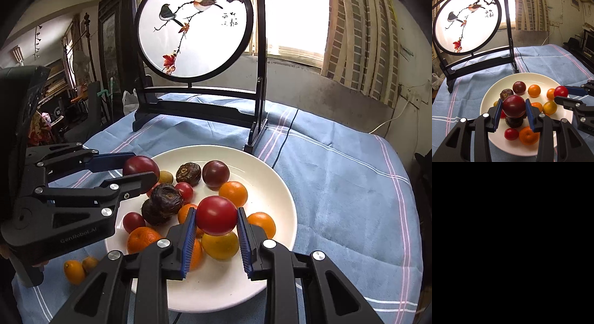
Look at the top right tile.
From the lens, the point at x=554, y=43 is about 0.948 meters away.
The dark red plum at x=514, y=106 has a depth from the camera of 0.104 meters.
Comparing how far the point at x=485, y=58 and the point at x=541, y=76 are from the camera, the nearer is the point at x=541, y=76.
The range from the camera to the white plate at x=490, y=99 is 0.216 meters.
